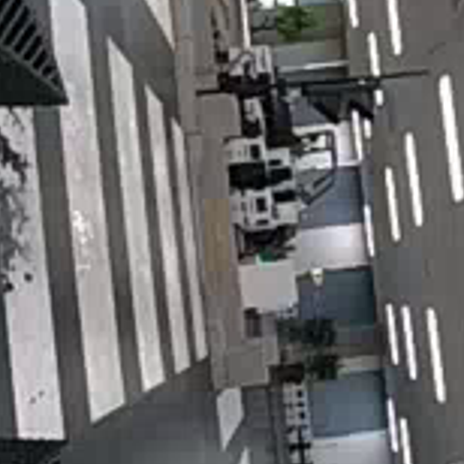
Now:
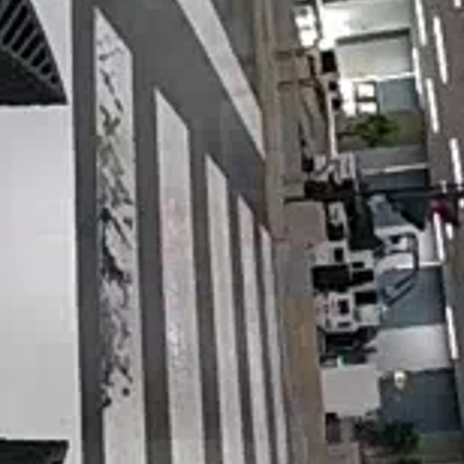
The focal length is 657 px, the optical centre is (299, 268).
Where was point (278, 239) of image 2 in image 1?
[190, 132]
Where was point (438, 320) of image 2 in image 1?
[356, 220]
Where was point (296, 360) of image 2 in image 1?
[212, 255]
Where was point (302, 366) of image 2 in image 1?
[219, 260]
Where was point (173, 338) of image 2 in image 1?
[78, 227]
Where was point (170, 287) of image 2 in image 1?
[73, 175]
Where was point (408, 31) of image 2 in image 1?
out of view
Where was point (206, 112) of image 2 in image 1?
out of view
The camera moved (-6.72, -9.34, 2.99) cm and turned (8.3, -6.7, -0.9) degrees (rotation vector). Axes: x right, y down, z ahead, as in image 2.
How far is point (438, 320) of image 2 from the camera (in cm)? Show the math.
In image 1: (356, 220)
Lens distortion: small
Corrected for the turn = (356, 220) rotated by (-8.3, 6.7, 0.9) degrees = (435, 317)
Shift in x = 435 − 438 = -3 px, too small to triangulate
Estimated depth ≈ 1443.5 cm
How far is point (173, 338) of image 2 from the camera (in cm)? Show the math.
In image 1: (78, 227)
Lens distortion: small
Corrected for the turn = (78, 227) rotated by (-8.3, 6.7, 0.9) degrees = (160, 319)
Shift in y = 319 − 338 = -19 px
Pixels from centre = 319 − 268 = 51 px
Depth = (focal length × move down − pixels from centre × move ahead) / shift = (657 × (-9.34) − 51 × 2.99) / (-19) = (-6136.38 − 152.49) / (-19) = -6288.87 / (-19) = 331.0 cm
